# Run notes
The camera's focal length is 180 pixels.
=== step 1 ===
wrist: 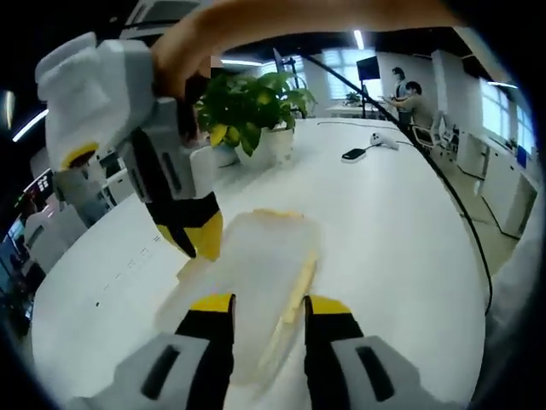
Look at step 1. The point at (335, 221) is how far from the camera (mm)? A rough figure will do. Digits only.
284
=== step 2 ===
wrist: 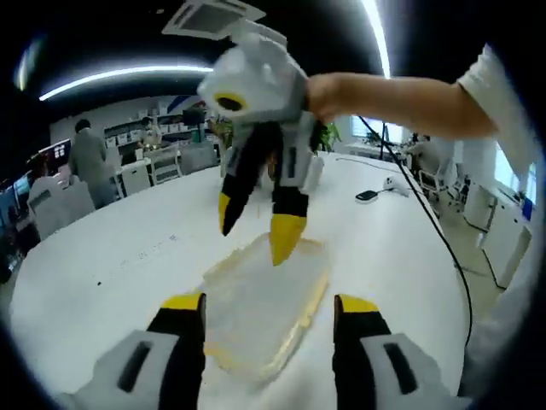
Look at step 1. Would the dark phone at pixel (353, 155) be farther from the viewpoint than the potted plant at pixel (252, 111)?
yes
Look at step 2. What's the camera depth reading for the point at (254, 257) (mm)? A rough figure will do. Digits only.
313
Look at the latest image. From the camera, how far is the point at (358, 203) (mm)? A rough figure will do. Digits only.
513
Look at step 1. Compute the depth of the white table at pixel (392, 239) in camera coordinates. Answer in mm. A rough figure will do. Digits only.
220
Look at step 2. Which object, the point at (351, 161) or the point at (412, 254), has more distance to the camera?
point at (351, 161)
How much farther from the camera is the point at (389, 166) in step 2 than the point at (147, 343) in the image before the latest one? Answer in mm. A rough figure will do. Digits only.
1029
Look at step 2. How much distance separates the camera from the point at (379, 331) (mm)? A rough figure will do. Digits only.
55
